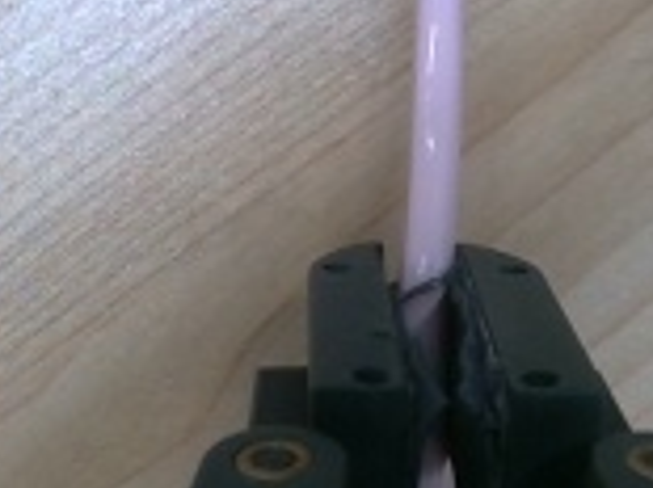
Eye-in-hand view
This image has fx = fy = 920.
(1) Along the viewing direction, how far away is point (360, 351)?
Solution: I'd estimate 83 mm.
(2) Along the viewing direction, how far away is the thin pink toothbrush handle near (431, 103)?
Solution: I'd estimate 111 mm.
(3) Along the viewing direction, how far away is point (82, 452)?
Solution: I'd estimate 116 mm.
